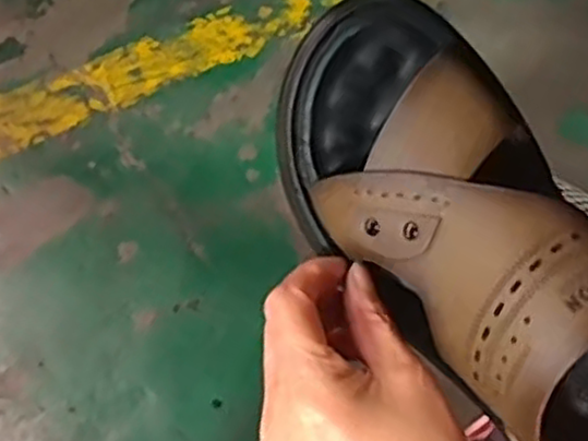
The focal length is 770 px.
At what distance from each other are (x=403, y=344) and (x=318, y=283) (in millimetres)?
43

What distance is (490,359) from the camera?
0.953 feet

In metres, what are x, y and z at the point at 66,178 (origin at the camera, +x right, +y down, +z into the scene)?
(-0.336, -0.065, 1.162)

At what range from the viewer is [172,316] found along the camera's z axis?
3.549 feet

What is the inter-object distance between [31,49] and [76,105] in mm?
144

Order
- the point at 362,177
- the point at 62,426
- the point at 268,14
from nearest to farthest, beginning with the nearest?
the point at 362,177 < the point at 62,426 < the point at 268,14

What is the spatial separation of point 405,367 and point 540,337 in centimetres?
5.6

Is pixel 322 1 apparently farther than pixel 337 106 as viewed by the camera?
Yes

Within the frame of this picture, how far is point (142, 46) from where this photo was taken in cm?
123.3

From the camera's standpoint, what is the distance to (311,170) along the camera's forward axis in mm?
345

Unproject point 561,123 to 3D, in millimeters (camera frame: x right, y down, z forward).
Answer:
(408, -147, 1148)

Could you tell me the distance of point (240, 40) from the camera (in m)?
1.23

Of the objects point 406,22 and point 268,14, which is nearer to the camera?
point 406,22

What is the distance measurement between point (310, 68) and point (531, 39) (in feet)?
3.13

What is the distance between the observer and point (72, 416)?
1037 millimetres

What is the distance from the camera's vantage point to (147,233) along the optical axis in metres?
1.12

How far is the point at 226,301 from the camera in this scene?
1.07m

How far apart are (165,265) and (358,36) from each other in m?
0.81

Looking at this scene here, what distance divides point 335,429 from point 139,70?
101.2 cm

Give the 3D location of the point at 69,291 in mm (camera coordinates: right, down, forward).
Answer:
(-309, 95, 1107)

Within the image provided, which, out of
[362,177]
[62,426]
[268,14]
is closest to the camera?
[362,177]

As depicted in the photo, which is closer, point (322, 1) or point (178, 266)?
point (178, 266)

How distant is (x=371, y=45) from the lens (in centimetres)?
33.1
